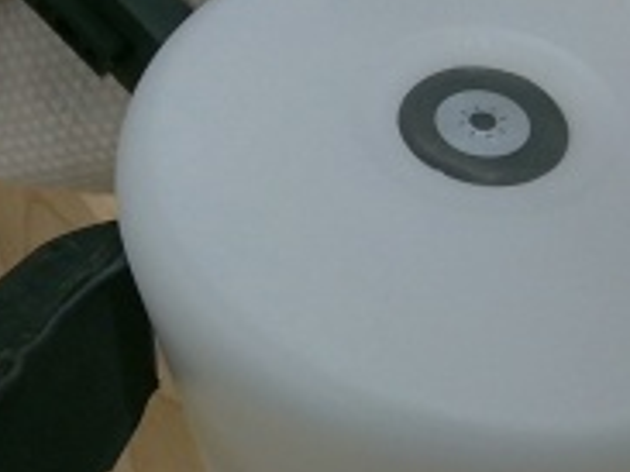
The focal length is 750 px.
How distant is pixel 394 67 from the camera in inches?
3.09

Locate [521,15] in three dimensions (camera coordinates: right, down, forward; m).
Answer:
(0.024, -0.025, 0.082)

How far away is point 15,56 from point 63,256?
7.7 cm

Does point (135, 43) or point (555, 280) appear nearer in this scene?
point (555, 280)

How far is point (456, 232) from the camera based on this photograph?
0.065 meters

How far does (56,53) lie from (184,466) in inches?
3.89

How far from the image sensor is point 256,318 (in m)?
0.061

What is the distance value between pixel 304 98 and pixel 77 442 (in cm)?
4.0

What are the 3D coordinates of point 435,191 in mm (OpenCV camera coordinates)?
(11, -4, 68)

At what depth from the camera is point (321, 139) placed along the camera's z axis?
73 millimetres

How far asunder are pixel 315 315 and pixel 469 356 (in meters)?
0.013

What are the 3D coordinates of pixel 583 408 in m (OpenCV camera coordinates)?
(0.020, 0.013, 0.055)

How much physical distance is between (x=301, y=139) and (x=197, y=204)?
0.012 meters

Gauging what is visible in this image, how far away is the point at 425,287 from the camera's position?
0.062 metres

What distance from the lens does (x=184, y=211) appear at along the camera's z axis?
68mm

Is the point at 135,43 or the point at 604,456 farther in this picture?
the point at 135,43

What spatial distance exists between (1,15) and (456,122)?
10.3 cm

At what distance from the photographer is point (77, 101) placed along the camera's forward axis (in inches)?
5.59

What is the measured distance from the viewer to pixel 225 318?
62 millimetres

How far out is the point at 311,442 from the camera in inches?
2.41
